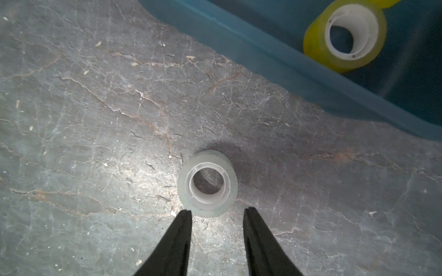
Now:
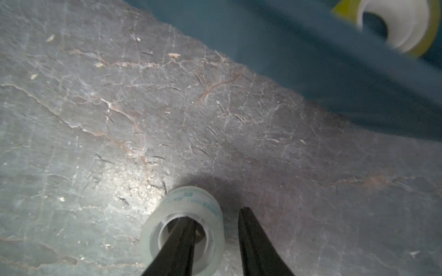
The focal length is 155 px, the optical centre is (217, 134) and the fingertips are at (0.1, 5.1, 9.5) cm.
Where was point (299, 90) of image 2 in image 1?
[284, 85]
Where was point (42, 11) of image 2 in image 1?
[92, 23]
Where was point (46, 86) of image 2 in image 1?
[95, 79]
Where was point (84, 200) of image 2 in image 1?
[122, 165]
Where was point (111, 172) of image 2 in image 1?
[142, 145]
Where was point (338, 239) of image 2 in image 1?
[313, 200]
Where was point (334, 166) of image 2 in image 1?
[311, 144]
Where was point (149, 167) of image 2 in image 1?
[170, 141]
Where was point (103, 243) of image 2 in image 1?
[135, 198]
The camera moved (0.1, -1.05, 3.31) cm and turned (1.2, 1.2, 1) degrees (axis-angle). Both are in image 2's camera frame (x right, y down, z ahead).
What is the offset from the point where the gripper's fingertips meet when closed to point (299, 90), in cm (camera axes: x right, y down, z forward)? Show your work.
Same point in image 1: (284, 85)
Lens distortion: small
Corrected for the turn = (284, 85) rotated by (-1.2, -1.2, -1) degrees = (279, 88)
Disparity in x = 279 - 299 = -20 px
Pixels from centre = 279 - 217 = 62 px
Depth = (focal length · move right - pixels from centre · move ahead) / disparity = (155 · 0.1 - 62 · 3.31) / (-20) = (15.5 - 205.22) / (-20) = -189.72 / (-20) = 9.5 cm
Right of the camera ≈ 5.0 cm
Down from the camera ≈ -2.5 cm
Offset = (right, down, depth) - fingertips = (5.0, -2.5, 9.5) - (0.1, 5.1, 9.5) = (4.9, -7.6, 0.0) cm
Is that point where the fingertips would close? no
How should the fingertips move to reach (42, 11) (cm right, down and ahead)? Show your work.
Same point in image 1: (92, 23)
Lens distortion: small
Corrected for the turn = (92, 23) rotated by (-1.2, -1.2, -1) degrees = (87, 28)
Disparity in x = 87 - 42 = 45 px
Pixels from centre = 87 - 217 = -130 px
Depth = (focal length · move right - pixels from centre · move ahead) / disparity = (155 · 0.1 - (-130) · 3.31) / 45 = (15.5 - (-430.3)) / 45 = 445.8 / 45 = 9.9 cm
Right of the camera ≈ -11.3 cm
Down from the camera ≈ -7.3 cm
Offset = (right, down, depth) - fingertips = (-11.3, -7.3, 9.9) - (0.1, 5.1, 9.5) = (-11.4, -12.4, 0.4) cm
Is that point where the fingertips would close? no
